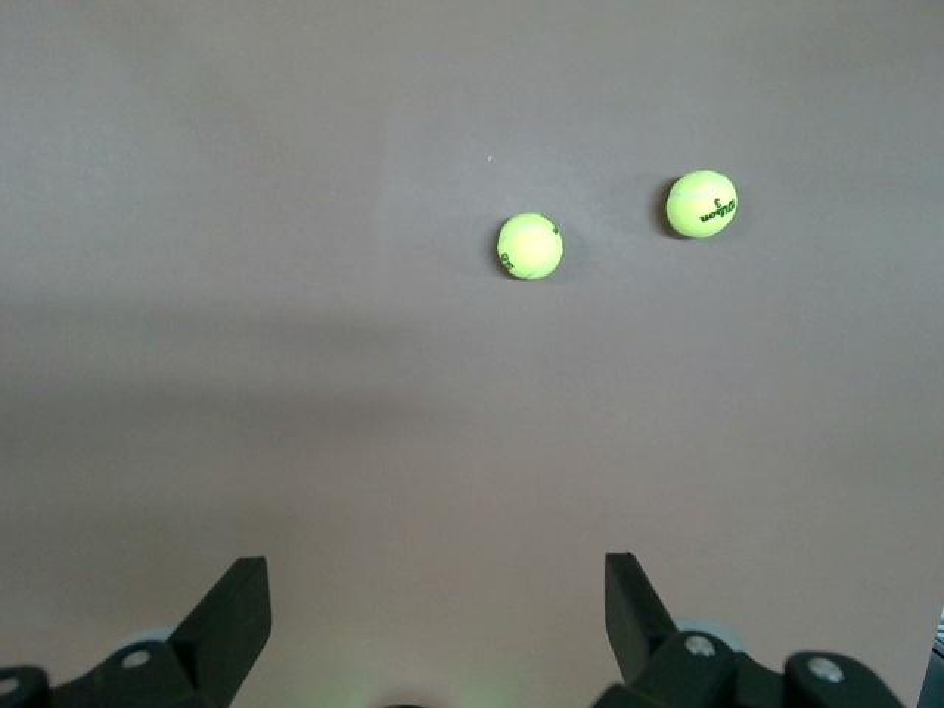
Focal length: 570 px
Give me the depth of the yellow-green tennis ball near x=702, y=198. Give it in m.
0.572

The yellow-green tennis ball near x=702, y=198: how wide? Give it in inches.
2.7

